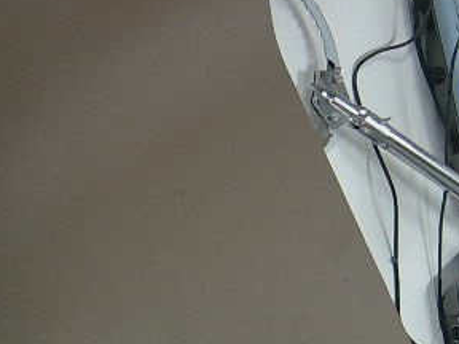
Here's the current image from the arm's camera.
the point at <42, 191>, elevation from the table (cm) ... 0.0
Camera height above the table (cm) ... 21.1
